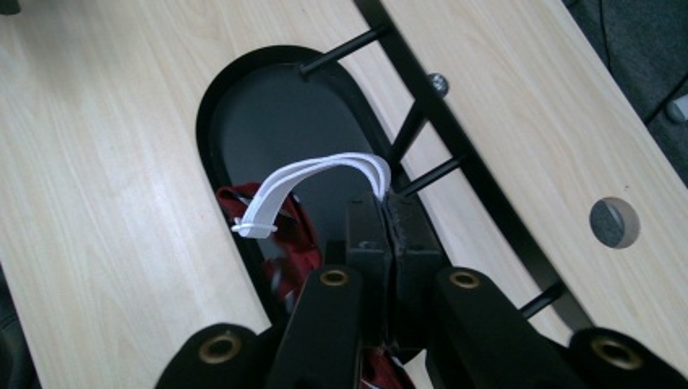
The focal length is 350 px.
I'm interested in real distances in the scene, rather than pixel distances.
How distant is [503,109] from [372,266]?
0.327 meters

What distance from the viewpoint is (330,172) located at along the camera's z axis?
12.96 inches

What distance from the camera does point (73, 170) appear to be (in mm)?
325

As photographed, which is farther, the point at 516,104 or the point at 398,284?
the point at 516,104

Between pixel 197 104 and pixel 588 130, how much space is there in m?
0.387

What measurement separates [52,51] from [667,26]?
1.711 metres

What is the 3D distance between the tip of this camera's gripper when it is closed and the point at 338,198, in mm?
213

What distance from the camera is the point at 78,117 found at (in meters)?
0.335

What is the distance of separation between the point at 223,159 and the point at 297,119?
80mm

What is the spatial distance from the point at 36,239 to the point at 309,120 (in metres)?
0.268

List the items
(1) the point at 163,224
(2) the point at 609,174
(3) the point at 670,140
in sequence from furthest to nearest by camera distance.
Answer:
(3) the point at 670,140
(2) the point at 609,174
(1) the point at 163,224

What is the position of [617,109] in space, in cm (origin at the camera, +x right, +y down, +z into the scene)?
(27.9, -8.8, 35.5)

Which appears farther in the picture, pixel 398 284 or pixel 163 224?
pixel 163 224

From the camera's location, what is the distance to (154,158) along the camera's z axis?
1.082 feet

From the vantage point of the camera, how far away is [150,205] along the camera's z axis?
1.055 ft

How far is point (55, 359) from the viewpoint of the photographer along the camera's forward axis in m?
0.295

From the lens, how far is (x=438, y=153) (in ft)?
1.112

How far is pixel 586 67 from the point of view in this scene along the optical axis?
36.2 centimetres

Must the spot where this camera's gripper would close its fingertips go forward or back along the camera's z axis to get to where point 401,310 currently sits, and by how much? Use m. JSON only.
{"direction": "back", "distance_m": 0.033}

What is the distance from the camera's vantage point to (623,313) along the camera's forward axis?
318 mm

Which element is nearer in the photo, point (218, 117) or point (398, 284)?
point (398, 284)

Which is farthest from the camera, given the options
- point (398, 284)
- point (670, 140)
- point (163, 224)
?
point (670, 140)

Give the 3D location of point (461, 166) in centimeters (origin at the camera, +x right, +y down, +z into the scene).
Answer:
(5.1, -1.3, 15.1)

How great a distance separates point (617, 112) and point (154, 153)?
0.458m

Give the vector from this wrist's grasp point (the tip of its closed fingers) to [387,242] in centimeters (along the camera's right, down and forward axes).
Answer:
(0.2, 0.3, -2.8)

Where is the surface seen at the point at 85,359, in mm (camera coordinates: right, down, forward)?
(-218, 139, 296)

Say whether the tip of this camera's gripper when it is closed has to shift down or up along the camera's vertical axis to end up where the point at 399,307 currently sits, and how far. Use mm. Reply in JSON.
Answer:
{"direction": "down", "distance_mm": 17}
